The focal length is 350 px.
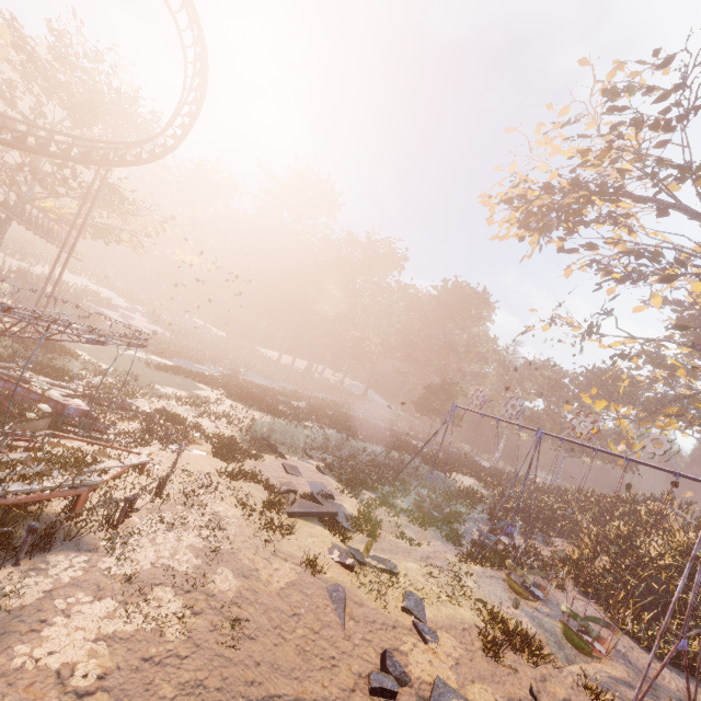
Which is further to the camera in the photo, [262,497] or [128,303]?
[128,303]

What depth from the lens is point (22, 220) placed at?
1073 inches

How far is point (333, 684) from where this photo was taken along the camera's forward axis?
6.36 m

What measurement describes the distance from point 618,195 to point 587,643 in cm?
2222

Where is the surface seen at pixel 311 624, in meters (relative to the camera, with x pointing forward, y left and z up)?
(7.64, 0.85, -5.98)

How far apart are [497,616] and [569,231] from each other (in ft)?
70.8

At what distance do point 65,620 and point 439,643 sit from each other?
25.8ft

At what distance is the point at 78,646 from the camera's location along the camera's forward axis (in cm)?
498

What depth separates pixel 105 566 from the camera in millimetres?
6617

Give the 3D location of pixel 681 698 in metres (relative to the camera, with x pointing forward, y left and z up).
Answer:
(10.19, -9.63, -10.11)

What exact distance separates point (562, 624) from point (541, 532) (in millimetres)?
13694

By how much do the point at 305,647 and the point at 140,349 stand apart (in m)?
34.3

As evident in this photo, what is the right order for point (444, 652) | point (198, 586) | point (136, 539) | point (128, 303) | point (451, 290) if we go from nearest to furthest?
1. point (198, 586)
2. point (136, 539)
3. point (444, 652)
4. point (128, 303)
5. point (451, 290)

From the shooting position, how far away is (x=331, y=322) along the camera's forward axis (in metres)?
68.2

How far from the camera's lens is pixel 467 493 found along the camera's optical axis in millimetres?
24812

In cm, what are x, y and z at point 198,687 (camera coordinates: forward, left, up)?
(509, 220, -489)

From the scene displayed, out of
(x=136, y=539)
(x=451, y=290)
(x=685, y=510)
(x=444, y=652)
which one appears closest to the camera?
(x=136, y=539)

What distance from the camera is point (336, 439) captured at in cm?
2756

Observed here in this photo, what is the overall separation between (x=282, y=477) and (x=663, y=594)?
54.5 feet

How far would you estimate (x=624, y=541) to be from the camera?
1648cm

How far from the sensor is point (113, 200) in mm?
25000

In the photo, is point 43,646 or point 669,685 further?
point 669,685

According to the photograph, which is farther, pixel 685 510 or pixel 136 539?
pixel 685 510
